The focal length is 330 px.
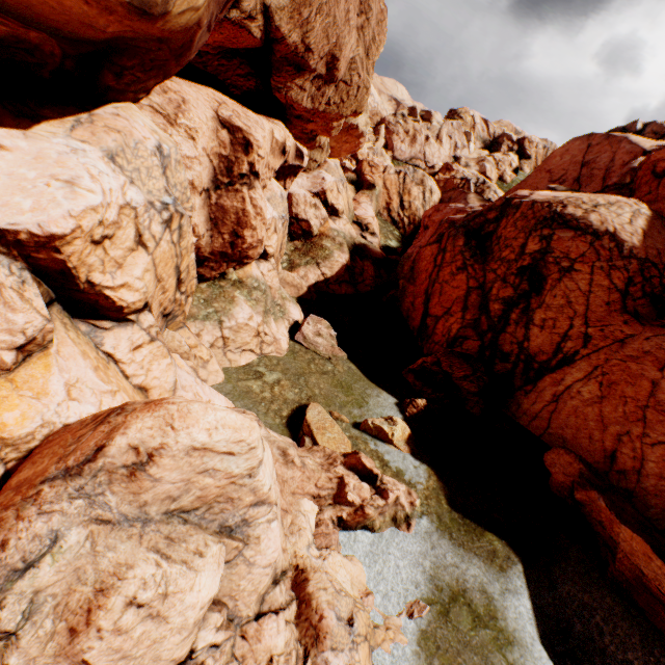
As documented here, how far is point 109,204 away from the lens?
776cm

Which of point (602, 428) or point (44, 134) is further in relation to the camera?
point (602, 428)

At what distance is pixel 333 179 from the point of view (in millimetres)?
31531

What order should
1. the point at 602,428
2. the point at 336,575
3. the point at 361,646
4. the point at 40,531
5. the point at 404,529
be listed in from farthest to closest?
the point at 602,428 → the point at 404,529 → the point at 336,575 → the point at 361,646 → the point at 40,531

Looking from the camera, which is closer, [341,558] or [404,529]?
[341,558]

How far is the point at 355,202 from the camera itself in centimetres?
4094

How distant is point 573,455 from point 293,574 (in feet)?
40.7

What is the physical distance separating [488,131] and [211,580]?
88002 mm

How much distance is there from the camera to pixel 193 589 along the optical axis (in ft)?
18.0

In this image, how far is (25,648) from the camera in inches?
181

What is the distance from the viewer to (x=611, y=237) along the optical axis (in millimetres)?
16719

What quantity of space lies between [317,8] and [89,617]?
75.7ft

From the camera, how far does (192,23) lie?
8.05 metres

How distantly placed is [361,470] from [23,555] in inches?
368

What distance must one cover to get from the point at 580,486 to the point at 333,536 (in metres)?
9.80

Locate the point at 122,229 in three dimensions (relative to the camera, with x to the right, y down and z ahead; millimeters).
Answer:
(-5270, -2590, 8328)

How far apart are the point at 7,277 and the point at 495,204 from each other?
24267 millimetres

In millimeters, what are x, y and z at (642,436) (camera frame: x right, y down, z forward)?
(13621, 4586, 14602)

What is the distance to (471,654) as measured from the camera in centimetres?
925

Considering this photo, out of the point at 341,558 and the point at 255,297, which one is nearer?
the point at 341,558

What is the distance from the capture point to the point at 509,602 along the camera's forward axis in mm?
10492

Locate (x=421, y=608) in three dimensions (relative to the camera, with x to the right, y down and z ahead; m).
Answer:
(2.67, 8.30, 10.00)

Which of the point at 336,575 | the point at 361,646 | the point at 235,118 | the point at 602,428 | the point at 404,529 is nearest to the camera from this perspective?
the point at 361,646
